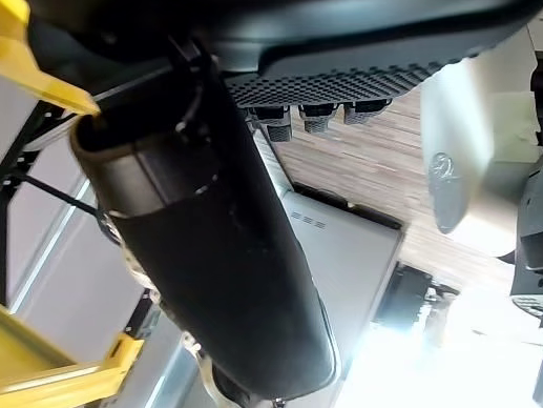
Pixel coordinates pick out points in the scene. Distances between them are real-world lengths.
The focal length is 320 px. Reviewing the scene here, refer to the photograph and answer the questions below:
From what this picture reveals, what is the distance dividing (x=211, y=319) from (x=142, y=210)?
0.032 m

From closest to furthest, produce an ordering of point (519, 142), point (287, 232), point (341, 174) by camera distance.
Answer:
point (287, 232) < point (519, 142) < point (341, 174)

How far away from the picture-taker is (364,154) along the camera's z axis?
3.936 feet

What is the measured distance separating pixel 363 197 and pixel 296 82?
1503 mm

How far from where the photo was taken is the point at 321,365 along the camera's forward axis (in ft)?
0.308

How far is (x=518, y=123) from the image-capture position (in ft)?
0.591

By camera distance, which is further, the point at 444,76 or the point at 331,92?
the point at 444,76

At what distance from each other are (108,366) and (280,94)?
1.744 feet

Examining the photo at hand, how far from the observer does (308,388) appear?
9.6cm

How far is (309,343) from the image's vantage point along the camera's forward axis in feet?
0.285

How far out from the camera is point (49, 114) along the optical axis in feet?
2.263

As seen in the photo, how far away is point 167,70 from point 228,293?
4.9 centimetres

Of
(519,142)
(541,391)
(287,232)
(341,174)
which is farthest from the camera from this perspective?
(341,174)

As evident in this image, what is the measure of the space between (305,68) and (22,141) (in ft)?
2.594

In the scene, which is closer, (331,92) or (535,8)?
(535,8)

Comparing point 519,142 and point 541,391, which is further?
point 519,142

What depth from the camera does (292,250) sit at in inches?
3.13

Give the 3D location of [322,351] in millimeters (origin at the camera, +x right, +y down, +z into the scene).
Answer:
(16, 44, 92)

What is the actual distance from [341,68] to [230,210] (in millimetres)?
37

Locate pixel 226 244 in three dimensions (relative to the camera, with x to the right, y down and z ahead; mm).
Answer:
(-10, 9, 71)

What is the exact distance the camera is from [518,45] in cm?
19.2

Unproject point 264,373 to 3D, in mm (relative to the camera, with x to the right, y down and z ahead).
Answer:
(-2, 46, 85)

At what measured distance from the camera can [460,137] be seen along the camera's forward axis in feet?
0.651
